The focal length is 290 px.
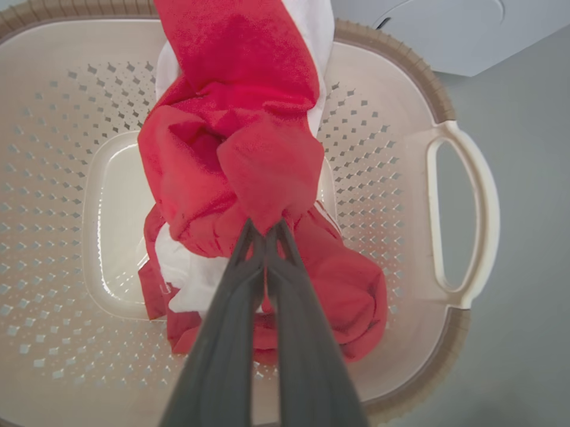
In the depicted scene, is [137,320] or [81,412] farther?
[137,320]

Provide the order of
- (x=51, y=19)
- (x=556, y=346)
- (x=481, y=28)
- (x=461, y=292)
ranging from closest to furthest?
(x=51, y=19) → (x=461, y=292) → (x=481, y=28) → (x=556, y=346)

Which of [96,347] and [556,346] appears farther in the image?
[556,346]

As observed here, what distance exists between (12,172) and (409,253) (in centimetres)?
27.7

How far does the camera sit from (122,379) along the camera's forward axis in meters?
0.200

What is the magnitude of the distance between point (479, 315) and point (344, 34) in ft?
1.209

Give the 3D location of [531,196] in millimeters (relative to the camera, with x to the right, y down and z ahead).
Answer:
(331, -23, 402)

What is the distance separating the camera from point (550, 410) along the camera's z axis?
1.262 feet

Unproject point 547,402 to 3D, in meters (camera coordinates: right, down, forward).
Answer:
(0.343, 0.248, 0.385)

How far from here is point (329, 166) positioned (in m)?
0.315

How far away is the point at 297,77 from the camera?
16.5 cm

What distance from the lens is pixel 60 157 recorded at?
0.211 metres

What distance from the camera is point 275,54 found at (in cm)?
15.7

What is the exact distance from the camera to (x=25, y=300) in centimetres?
18.0

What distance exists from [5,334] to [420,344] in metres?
0.254

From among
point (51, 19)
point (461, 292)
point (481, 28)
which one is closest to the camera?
point (51, 19)

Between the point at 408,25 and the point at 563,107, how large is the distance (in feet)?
1.152

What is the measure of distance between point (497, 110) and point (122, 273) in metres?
0.504

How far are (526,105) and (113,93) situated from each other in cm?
51.5

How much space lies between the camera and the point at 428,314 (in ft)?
0.665

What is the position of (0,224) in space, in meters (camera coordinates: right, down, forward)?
(-0.173, 0.007, 0.165)

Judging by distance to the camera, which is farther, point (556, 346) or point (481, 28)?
point (556, 346)

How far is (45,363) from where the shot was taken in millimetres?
173
